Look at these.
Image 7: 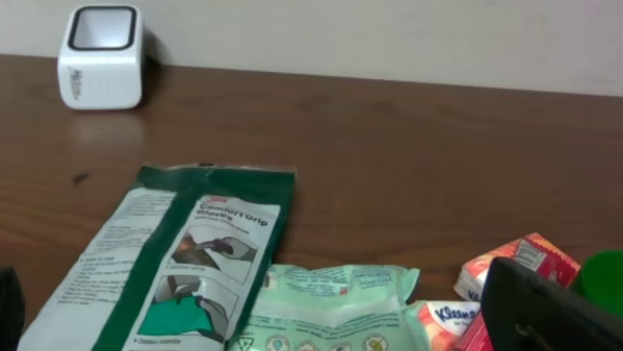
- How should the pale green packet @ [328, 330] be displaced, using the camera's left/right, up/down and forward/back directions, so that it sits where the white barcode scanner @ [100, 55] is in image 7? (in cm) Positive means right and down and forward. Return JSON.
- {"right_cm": -20.2, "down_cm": -19.6, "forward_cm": 23.1}
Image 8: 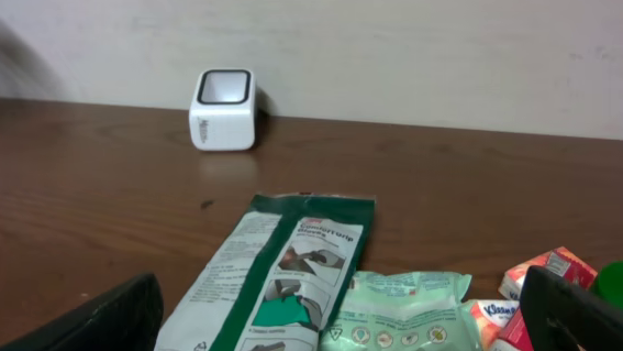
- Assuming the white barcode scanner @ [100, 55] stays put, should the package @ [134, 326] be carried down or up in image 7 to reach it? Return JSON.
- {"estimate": "up"}
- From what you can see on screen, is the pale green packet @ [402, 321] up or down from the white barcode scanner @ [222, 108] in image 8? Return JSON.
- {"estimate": "down"}
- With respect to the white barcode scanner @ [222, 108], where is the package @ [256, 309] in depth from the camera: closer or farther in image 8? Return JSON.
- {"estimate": "closer"}
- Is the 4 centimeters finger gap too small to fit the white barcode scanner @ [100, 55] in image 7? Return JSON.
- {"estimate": true}
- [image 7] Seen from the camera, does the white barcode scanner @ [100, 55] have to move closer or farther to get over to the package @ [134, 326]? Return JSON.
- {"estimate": "closer"}
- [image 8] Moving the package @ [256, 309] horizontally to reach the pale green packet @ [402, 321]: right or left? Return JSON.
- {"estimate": "right"}
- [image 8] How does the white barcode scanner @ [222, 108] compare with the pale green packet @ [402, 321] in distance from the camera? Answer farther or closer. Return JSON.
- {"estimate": "farther"}
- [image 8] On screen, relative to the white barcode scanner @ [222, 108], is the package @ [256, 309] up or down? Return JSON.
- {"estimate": "down"}
